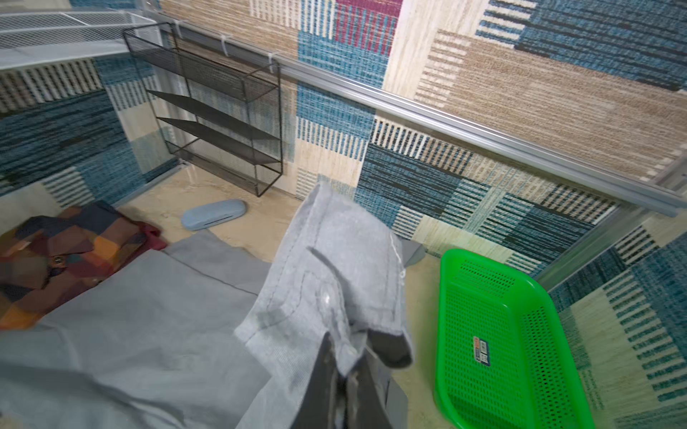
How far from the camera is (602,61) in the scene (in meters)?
0.396

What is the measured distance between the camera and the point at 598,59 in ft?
1.298

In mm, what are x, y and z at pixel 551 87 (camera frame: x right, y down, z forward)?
(385, -212, 438)

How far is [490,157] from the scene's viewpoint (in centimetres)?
55.2

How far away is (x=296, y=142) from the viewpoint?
721 millimetres

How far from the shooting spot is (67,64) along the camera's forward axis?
1.752 ft

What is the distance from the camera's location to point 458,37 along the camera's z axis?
44.4 cm

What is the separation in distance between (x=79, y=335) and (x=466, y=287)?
842mm

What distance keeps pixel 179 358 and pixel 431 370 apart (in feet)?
1.633

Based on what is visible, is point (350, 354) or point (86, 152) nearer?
point (350, 354)

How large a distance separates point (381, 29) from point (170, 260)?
0.665m

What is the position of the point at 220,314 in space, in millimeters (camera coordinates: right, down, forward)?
(-252, 203, 513)

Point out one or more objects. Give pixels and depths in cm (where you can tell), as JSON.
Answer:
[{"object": "grey shirt", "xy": [326, 267]}, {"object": "green basket", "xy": [502, 334], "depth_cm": 58.8}, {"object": "folded plaid shirt", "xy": [55, 260], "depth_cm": 47.7}]

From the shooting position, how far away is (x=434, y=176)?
62.7 centimetres

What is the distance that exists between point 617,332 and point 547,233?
0.218m

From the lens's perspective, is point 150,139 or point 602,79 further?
point 150,139

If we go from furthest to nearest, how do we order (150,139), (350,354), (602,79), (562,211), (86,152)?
(150,139) > (86,152) > (562,211) > (602,79) > (350,354)

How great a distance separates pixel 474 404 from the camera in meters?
0.475
